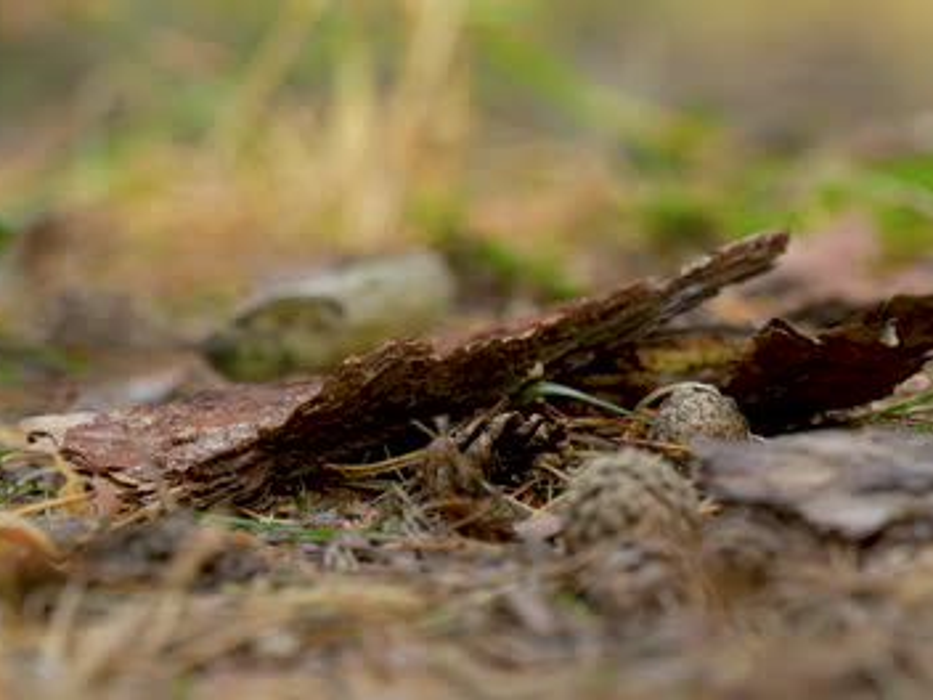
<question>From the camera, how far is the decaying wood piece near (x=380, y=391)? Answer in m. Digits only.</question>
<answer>0.420</answer>
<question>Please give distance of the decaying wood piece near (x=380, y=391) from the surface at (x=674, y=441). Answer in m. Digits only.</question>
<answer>0.084</answer>
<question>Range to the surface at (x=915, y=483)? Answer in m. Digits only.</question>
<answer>0.361</answer>
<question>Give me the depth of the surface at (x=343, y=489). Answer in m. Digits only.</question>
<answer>0.435</answer>
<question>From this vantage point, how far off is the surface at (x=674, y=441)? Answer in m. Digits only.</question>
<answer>0.426</answer>
